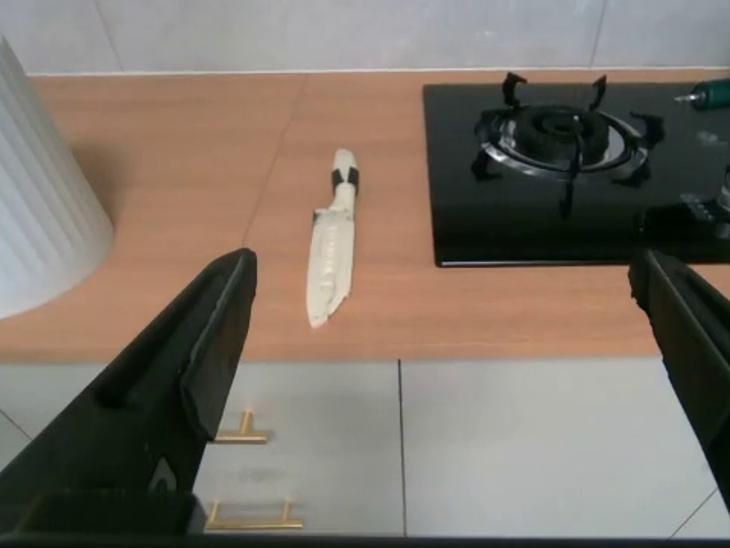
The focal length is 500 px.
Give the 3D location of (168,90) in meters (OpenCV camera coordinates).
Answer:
(-0.295, -0.277, 0.774)

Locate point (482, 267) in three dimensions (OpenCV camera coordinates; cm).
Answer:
(10.8, -0.6, 44.3)

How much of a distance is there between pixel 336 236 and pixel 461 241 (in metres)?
0.12

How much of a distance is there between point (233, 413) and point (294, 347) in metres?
0.13

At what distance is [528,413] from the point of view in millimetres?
455

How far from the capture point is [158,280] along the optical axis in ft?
1.51

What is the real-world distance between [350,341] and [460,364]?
0.09m

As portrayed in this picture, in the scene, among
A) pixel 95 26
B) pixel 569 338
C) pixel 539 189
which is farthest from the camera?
pixel 95 26

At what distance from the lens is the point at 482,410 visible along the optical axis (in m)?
0.46

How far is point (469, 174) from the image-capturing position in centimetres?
54.7

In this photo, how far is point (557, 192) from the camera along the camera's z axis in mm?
515

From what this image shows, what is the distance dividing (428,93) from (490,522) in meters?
0.64

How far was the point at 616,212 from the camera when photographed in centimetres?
48.8

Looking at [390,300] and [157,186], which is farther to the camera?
[157,186]

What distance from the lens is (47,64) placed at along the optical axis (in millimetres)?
861

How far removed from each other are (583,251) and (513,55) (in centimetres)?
46.8

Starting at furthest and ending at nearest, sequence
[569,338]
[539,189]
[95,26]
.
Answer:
[95,26] > [539,189] > [569,338]

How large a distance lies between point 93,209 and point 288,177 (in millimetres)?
194

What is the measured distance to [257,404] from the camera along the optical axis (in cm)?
46.0

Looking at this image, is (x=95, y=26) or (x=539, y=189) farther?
(x=95, y=26)

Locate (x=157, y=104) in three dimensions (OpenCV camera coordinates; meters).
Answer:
(-0.296, -0.244, 0.737)

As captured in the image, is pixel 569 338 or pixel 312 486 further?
pixel 312 486

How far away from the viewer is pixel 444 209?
0.50m
